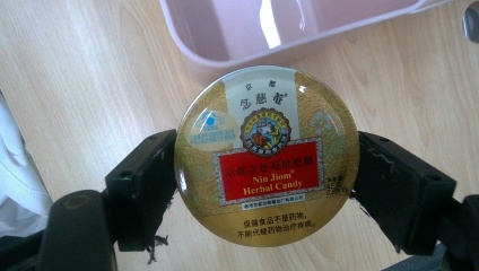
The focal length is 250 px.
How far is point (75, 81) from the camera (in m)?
0.23
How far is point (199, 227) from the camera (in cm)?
26.3
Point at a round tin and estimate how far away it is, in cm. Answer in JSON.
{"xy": [267, 148], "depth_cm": 8.2}
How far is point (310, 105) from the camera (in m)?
0.08
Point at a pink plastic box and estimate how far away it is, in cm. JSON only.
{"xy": [233, 34], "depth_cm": 24.9}
